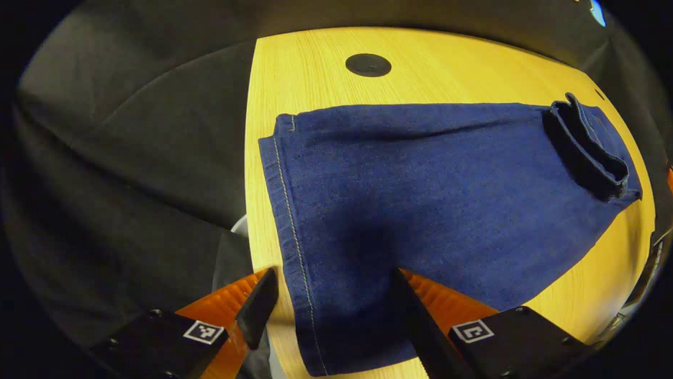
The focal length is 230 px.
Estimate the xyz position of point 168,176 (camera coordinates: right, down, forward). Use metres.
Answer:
(-0.365, -0.029, 0.402)

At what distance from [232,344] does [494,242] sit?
0.602ft

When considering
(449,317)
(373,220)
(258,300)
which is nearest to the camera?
(449,317)

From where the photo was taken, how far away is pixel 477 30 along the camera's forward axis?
0.912 feet

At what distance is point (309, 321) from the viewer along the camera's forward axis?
0.122 metres

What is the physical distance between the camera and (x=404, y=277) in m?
0.125

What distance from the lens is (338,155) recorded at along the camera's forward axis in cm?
17.0

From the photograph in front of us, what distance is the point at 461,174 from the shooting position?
168 millimetres

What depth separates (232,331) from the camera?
0.237 feet

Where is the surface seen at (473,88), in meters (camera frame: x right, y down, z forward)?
(0.171, -0.140, 0.224)

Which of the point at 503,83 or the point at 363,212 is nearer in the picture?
the point at 363,212

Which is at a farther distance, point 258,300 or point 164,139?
point 164,139

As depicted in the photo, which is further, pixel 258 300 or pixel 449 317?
pixel 258 300

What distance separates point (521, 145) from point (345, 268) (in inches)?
8.86

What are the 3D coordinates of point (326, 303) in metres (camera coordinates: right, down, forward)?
(-0.006, 0.081, 0.128)

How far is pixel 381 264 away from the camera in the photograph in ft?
0.459

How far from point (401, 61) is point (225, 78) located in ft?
0.900

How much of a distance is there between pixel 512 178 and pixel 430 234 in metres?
0.110

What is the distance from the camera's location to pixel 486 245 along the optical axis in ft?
0.468

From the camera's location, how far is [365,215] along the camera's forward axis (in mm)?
153

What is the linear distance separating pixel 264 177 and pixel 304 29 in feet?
0.932

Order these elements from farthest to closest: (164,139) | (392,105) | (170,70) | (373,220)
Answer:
(164,139), (170,70), (392,105), (373,220)

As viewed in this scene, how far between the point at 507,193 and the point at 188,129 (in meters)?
0.493
